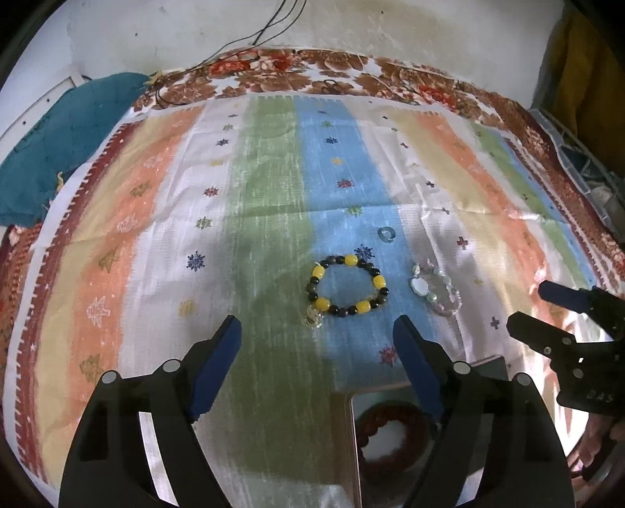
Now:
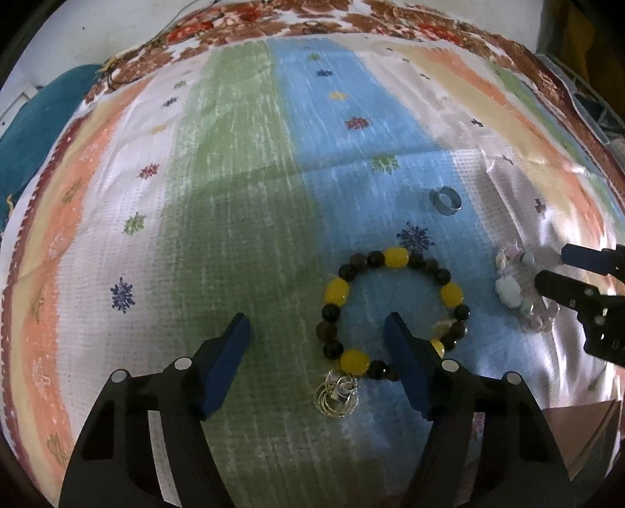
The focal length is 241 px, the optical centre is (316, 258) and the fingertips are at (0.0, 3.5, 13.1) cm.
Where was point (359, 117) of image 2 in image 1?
[346, 180]
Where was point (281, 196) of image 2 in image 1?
[295, 222]
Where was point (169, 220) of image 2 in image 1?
[229, 224]
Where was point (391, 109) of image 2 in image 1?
[368, 174]
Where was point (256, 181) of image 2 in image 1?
[282, 212]
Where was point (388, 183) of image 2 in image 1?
[354, 222]
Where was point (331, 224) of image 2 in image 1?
[320, 239]
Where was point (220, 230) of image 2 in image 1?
[261, 234]
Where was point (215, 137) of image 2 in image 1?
[257, 179]
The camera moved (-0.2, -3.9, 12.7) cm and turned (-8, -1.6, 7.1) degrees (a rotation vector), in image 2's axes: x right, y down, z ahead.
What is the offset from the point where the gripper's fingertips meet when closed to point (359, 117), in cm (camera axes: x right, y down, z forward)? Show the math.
In image 1: (346, 180)
Lens distortion: too large to triangulate
Depth by eye ≈ 18.3 cm
Right of the camera ≈ 3.7 cm
Down from the camera ≈ -12.3 cm
From the fingertips = (right, down, depth) - fingertips = (3.7, -12.3, 18.3) - (0.0, 3.5, 13.1) = (3.7, -15.8, 5.2) cm
Would the fingertips close on that exact spot? no
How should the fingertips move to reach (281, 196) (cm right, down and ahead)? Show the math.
In image 1: (295, 222)
Lens distortion: small
With the camera's turn undone = (295, 222) rotated by (8, 1.6, -7.1) degrees = (295, 189)
Disparity in x = 295 - 281 = 14 px
Pixels from centre = 295 - 316 = -21 px
Depth = (focal length * move right - pixels from centre * move ahead) / disparity = (241 * (-0.2) - (-21) * 12.7) / 14 = (-48.2 - (-266.7)) / 14 = 218.5 / 14 = 15.6 cm
Right of the camera ≈ -2.4 cm
Down from the camera ≈ -4.1 cm
From the fingertips = (right, down, depth) - fingertips = (-2.4, -4.1, 15.6) - (0.0, 3.5, 13.1) = (-2.4, -7.6, 2.5) cm
Would the fingertips close on that exact spot? no
